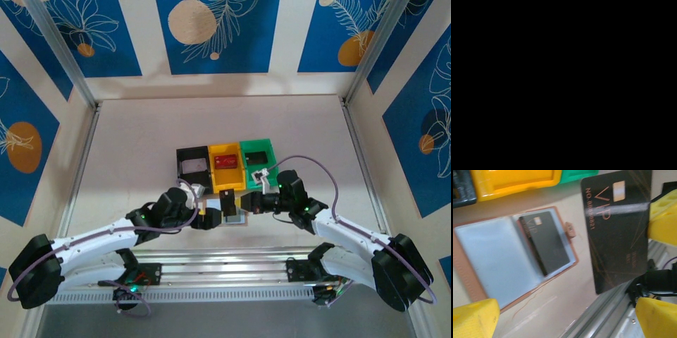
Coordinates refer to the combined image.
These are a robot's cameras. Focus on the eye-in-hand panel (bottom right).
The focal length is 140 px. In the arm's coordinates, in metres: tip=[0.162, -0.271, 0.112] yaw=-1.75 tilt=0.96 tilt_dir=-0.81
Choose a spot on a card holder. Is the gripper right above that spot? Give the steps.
Card holder: pixel (474, 289)
Where the gripper would land: (517, 300)
Gap right in the image ≈ -0.045 m
Gap up in the image ≈ 0.011 m
Image right, in the arm's axes = (cos(yaw), sin(yaw)) = (cos(-1.75), sin(-1.75)) = (-0.178, -0.984)
Image up, in the arm's axes = (-sin(yaw), cos(yaw)) = (0.984, -0.178)
Move = gap right * image right + gap up * image up = -0.045 * (-0.178, -0.984) + 0.011 * (0.984, -0.178) = (0.019, 0.042) m
Goal = tip + move = (0.162, -0.271) + (0.019, 0.042) = (0.181, -0.229) m
Length of the move = sqrt(0.019^2 + 0.042^2) = 0.046 m
Lined up (within 0.02 m)? 0.046 >= 0.02, so no
